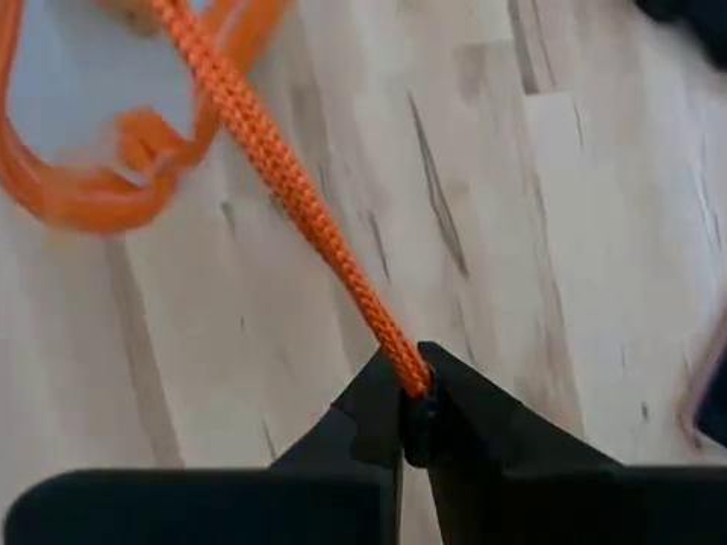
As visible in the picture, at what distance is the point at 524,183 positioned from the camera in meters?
0.282

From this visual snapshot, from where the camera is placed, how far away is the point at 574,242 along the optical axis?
293 mm

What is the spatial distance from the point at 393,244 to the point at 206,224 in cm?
9.4

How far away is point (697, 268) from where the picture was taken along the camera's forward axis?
32.3 cm

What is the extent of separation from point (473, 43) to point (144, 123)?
178mm

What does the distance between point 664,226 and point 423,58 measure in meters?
0.189

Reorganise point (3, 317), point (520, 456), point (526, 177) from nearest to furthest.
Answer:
point (520, 456)
point (3, 317)
point (526, 177)

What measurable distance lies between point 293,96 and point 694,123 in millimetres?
264

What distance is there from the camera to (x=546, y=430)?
66 mm

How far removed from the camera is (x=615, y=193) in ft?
0.990

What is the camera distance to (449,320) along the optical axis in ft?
0.881

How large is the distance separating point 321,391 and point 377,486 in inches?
8.65

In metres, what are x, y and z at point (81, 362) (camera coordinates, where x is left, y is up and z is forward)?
(0.126, -0.040, 0.215)

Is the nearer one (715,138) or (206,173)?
(206,173)

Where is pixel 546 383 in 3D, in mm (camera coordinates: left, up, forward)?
(-107, -66, 288)

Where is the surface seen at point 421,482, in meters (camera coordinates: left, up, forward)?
(-0.032, -0.114, 0.264)

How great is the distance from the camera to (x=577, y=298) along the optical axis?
0.966 feet

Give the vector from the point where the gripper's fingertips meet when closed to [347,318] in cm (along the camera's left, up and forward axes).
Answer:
(1.8, -0.4, 14.2)

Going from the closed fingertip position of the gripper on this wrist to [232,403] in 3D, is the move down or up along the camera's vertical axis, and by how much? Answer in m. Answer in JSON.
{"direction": "down", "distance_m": 0.044}

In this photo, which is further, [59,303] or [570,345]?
[570,345]

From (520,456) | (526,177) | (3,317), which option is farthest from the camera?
(526,177)

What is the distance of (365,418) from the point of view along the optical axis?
6.9cm

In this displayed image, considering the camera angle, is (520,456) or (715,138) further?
(715,138)

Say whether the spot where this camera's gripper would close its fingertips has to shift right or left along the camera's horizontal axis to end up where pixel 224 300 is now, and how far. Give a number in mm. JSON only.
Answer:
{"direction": "left", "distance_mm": 76}

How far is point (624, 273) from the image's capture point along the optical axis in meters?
0.305

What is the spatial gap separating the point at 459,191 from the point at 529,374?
0.114 m

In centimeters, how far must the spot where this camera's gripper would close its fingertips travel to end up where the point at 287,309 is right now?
14.1
